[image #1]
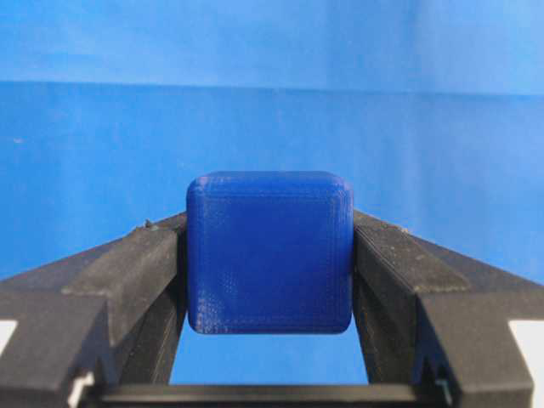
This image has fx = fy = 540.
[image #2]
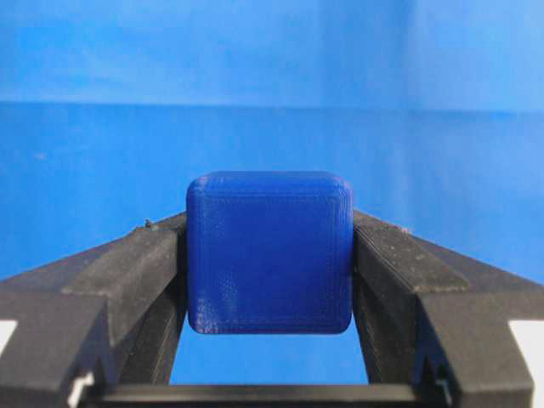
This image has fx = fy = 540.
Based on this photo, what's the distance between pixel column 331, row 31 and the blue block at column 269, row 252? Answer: 28.9 cm.
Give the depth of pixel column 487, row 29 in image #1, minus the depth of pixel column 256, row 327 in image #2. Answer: 22.1 cm.
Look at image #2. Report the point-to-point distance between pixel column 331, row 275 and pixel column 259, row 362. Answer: 24.2 cm.
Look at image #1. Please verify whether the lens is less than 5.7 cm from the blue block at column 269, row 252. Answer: No.
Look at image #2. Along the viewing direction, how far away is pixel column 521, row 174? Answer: 38.2 cm.
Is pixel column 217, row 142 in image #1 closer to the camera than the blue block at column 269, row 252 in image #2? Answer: No.
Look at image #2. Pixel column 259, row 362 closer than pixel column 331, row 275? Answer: No.
